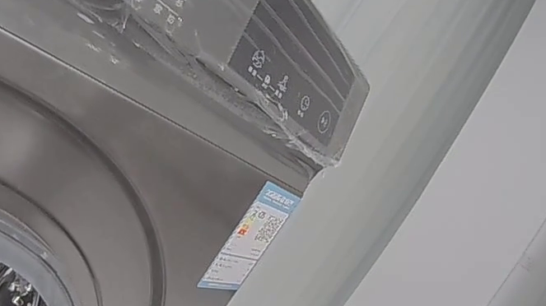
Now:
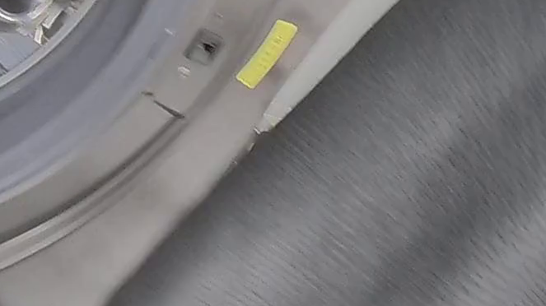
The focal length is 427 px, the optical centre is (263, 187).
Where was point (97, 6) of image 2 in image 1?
out of view
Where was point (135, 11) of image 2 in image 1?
out of view
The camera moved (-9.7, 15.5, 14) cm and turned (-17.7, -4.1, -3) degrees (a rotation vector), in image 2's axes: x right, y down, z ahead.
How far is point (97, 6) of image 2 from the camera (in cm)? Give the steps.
In image 1: out of view, so can't triangulate
Depth by eye ≈ 25.5 cm
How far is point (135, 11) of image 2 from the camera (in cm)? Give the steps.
In image 1: out of view, so can't triangulate
Depth by eye ≈ 22.9 cm
